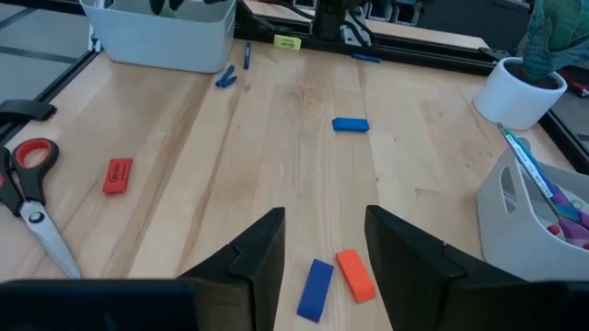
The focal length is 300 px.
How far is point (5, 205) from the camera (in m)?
0.275
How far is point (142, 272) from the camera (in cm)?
25.3
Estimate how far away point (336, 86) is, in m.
0.480
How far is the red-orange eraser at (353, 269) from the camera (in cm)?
25.6
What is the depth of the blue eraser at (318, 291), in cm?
26.1
